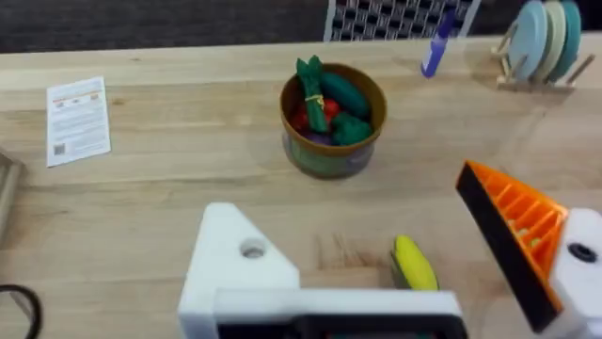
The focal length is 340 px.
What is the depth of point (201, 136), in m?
0.583
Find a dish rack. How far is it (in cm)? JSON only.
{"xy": [538, 87], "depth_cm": 63.5}
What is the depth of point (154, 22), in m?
2.010
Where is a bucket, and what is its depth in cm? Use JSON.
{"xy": [331, 118], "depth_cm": 51.6}
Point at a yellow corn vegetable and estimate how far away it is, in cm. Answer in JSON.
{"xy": [414, 264], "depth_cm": 43.0}
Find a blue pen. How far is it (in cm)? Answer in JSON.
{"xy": [439, 42], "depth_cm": 60.8}
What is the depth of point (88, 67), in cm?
68.2
